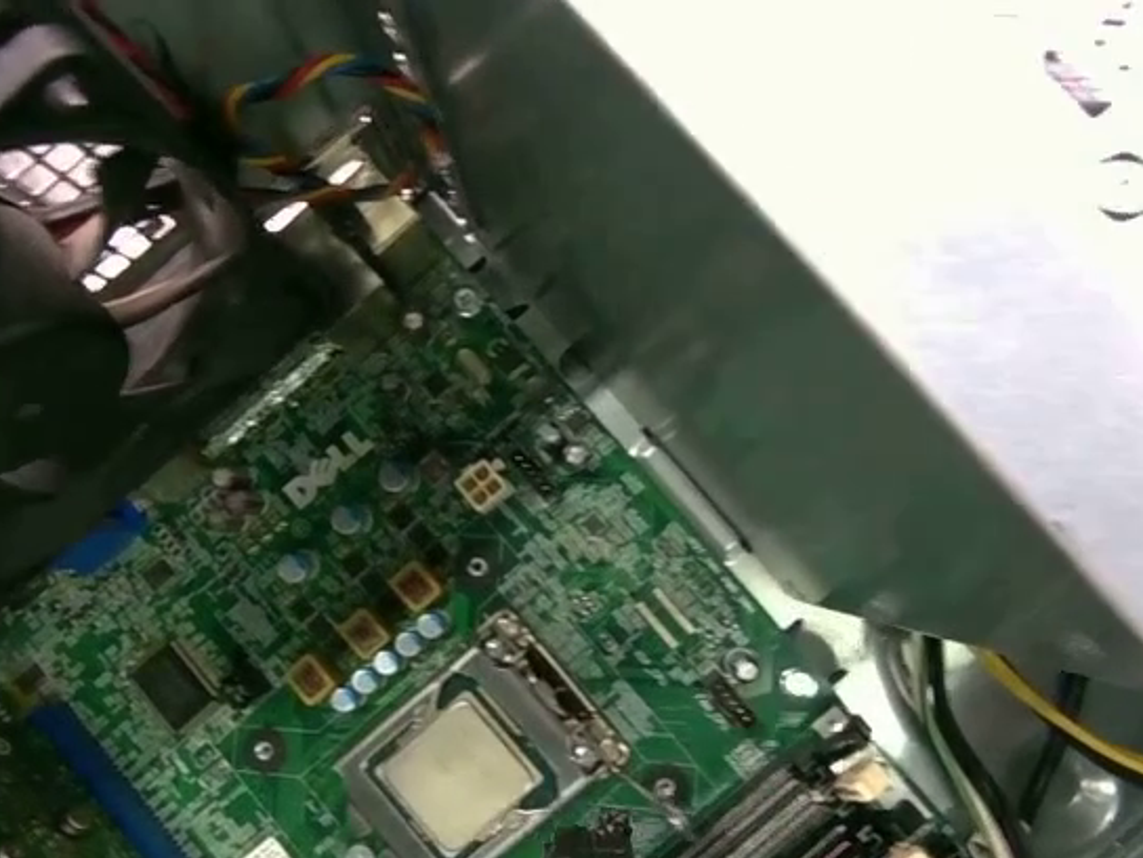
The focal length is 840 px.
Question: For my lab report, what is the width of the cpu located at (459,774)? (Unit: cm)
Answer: I'd estimate 3.2 centimetres.

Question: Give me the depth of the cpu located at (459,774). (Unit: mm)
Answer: About 213 millimetres.

